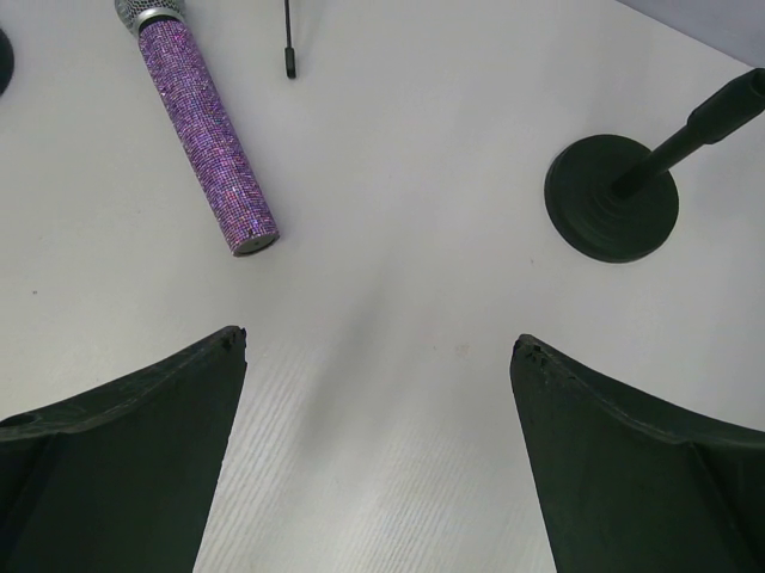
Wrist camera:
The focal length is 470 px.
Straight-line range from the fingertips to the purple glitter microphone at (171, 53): 30.5 cm.
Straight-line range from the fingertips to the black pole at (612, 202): 29.8 cm.
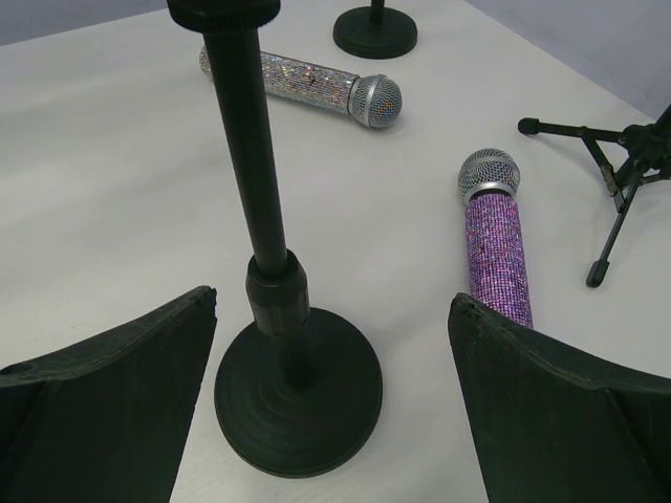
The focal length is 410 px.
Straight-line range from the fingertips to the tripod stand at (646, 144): 31.9 cm.
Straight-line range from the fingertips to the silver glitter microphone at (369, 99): 29.3 cm.
